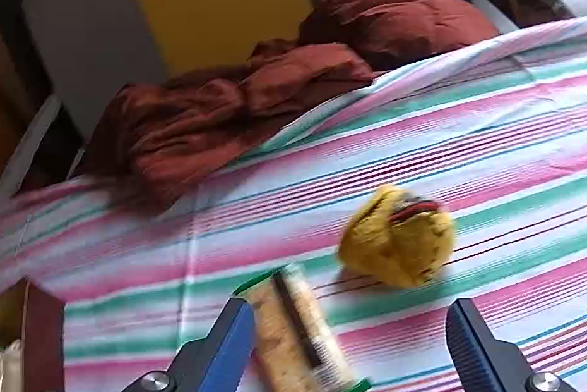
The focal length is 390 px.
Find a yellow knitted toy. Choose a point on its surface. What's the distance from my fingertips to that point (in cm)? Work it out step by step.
Where the fingertips would meet: pixel (352, 308), depth ≈ 12.9 cm
Yellow knitted toy: pixel (401, 237), depth ≈ 23.1 cm
Ahead = object depth - fingertip depth = 23.1 - 12.9 = 10.2 cm
Right of the fingertips ≈ 3.0 cm
Down from the fingertips ≈ -1.5 cm
Distance = √(ahead² + right² + down²) = √(10.2² + 3.0² + (-1.5)²) = 10.7 cm
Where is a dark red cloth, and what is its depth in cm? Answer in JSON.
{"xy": [170, 134], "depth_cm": 35.6}
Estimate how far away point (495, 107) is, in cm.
33.6
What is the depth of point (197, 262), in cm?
31.1
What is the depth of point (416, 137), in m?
0.337
